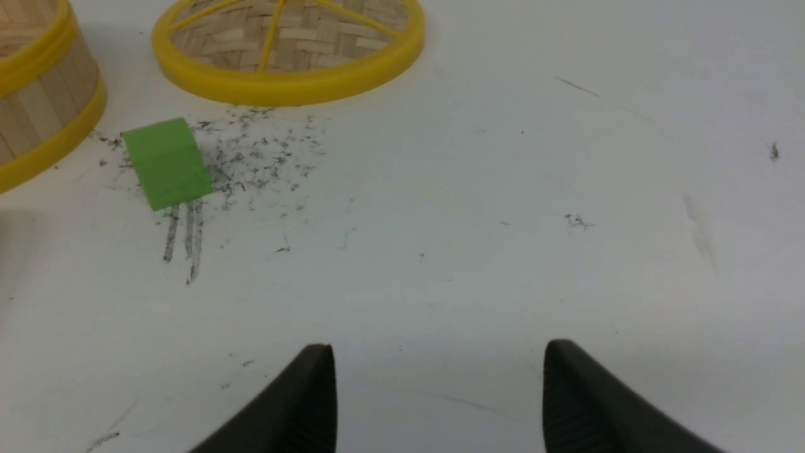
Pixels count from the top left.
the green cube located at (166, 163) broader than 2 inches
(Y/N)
N
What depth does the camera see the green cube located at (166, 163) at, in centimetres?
31.5 centimetres, roughly.
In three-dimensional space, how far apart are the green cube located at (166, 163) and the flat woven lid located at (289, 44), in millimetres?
About 154 millimetres.
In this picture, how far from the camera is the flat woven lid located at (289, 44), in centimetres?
42.2 centimetres or so.
